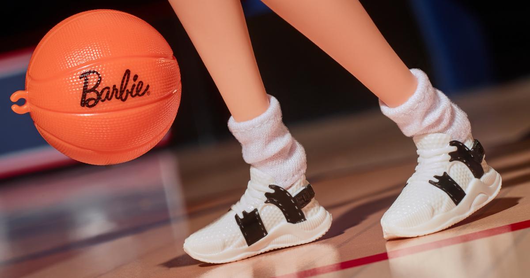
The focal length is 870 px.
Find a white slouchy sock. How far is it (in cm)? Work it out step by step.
Location: (270, 145)
Edge pixels: (231, 117), (296, 179)
Size in the image = sqrt((296 - 231)**2 + (179 - 117)**2) = 90 px
True size ~ 1.6 cm
Distance from the camera = focal length * true size / size in the image = 870 * 1.6 / 90 = 15.5 cm
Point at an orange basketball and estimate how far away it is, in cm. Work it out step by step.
Location: (101, 87)
Edge pixels: (13, 100), (179, 73)
Size in the image = sqrt((179 - 13)**2 + (100 - 73)**2) = 168 px
True size ~ 3.2 cm
Distance from the camera = focal length * true size / size in the image = 870 * 3.2 / 168 = 16.6 cm
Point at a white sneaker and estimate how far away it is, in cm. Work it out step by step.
Location: (261, 222)
Edge pixels: (183, 249), (317, 202)
Size in the image = sqrt((317 - 183)**2 + (249 - 202)**2) = 142 px
True size ~ 2.6 cm
Distance from the camera = focal length * true size / size in the image = 870 * 2.6 / 142 = 15.9 cm
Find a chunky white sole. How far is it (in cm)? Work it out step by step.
Location: (273, 240)
Edge pixels: (191, 256), (330, 222)
Size in the image = sqrt((330 - 191)**2 + (256 - 222)**2) = 143 px
True size ~ 2.6 cm
Distance from the camera = focal length * true size / size in the image = 870 * 2.6 / 143 = 15.8 cm
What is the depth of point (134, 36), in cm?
16.4
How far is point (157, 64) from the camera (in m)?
0.165
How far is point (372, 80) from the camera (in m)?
0.154
